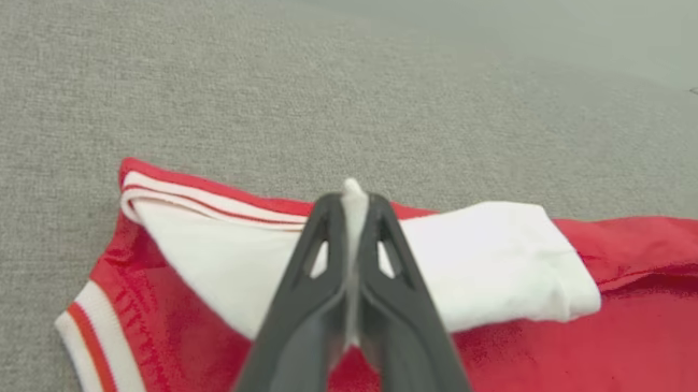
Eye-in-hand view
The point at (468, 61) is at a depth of 0.398 m.
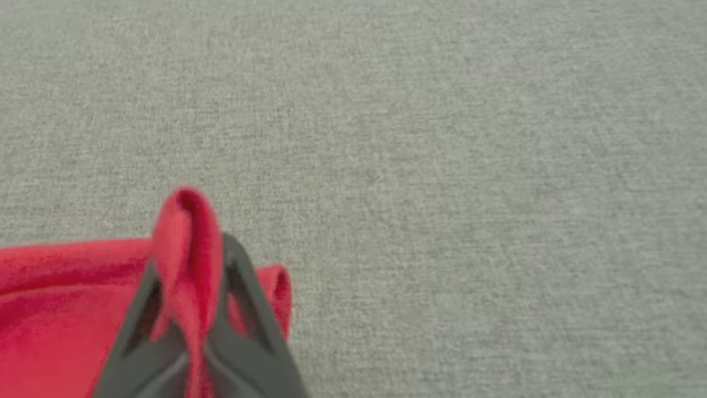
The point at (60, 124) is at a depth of 0.213 m.
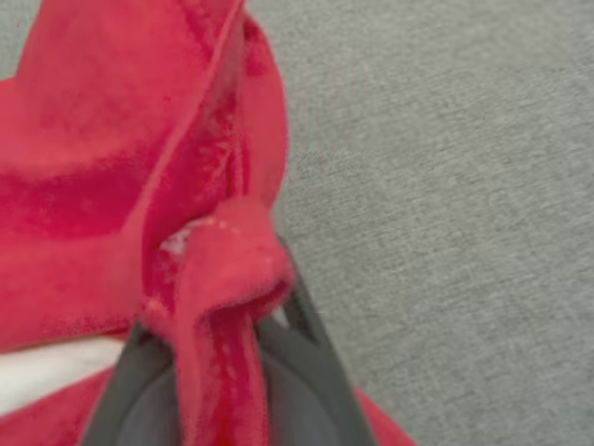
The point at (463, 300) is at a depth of 0.158 m.
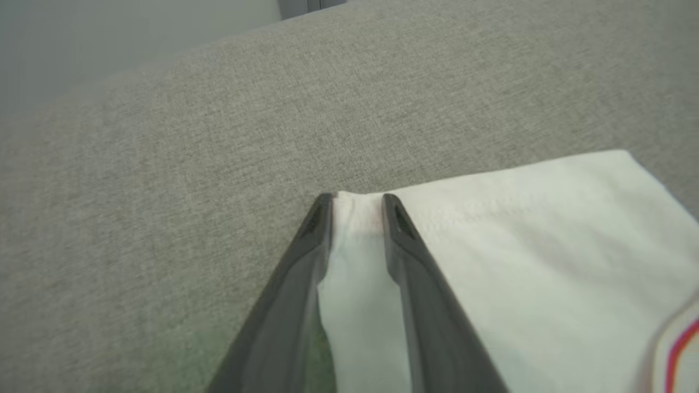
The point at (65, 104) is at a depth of 0.129 m.
